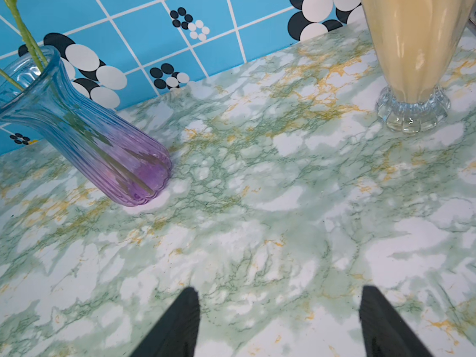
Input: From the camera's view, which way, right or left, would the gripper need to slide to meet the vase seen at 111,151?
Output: Left
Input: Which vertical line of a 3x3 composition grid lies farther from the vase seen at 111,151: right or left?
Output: Right
